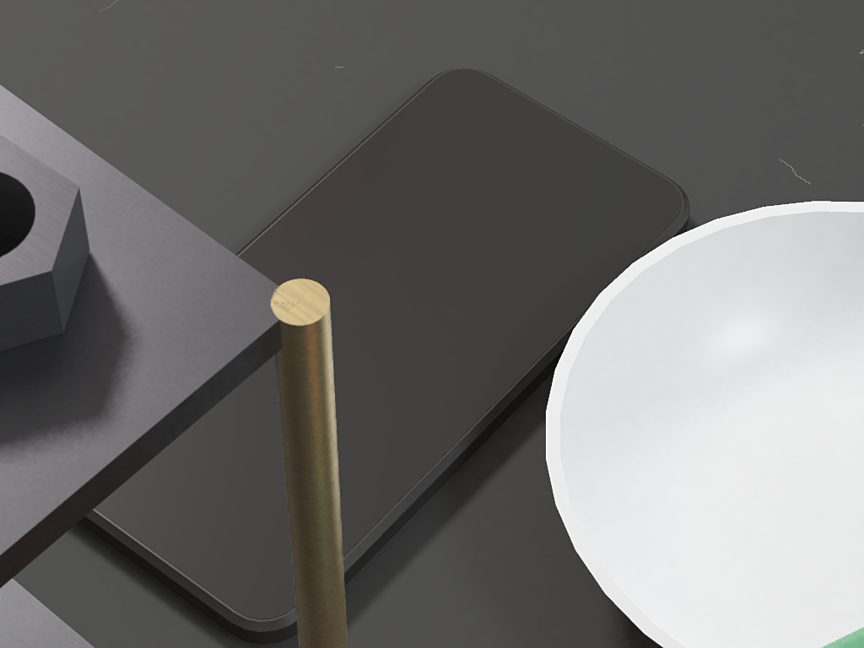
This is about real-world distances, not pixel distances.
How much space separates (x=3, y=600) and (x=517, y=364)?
0.404 ft

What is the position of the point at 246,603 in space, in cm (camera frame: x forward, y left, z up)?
(50.0, 3.8, -5.8)

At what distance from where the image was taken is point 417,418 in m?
0.528

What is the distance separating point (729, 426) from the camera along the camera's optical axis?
0.533 m

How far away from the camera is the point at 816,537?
51.5 centimetres

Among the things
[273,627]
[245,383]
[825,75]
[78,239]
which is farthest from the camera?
[825,75]

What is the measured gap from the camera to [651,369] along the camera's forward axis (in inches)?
20.91

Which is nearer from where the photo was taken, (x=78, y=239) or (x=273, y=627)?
(x=78, y=239)

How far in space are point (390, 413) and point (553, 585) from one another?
5.3 cm

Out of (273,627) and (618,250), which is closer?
(273,627)

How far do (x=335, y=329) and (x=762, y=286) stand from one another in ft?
0.315

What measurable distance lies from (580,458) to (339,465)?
53 mm

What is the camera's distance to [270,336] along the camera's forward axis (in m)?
0.332

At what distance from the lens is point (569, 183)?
1.871ft

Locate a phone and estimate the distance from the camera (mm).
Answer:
(420, 334), 543 mm

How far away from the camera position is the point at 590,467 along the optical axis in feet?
1.669

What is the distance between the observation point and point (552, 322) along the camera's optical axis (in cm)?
54.5

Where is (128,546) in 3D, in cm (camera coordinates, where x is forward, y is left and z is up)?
(51.0, 6.4, -4.7)
